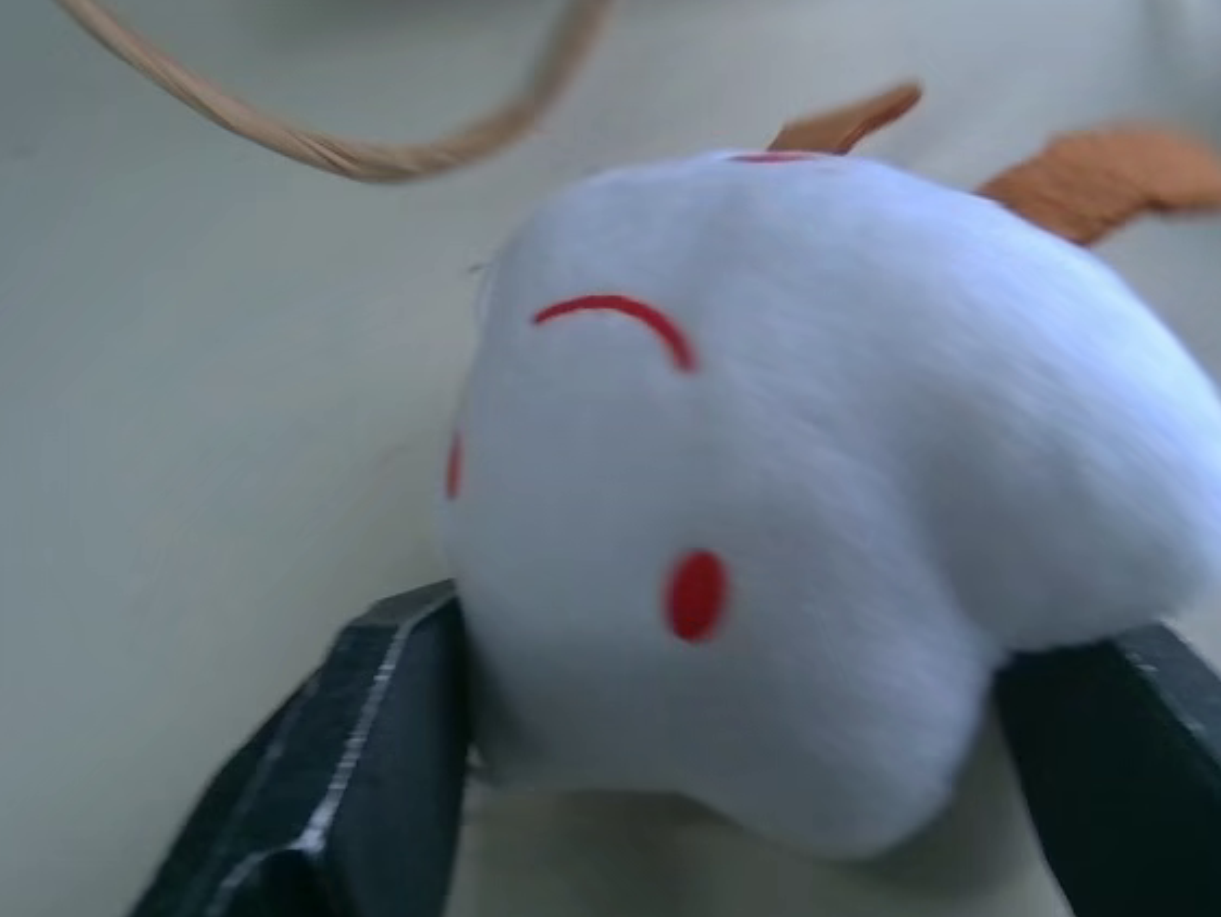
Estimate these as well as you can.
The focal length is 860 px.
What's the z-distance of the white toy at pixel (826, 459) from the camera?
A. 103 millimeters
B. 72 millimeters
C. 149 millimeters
B
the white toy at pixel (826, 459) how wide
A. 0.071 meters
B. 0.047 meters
A
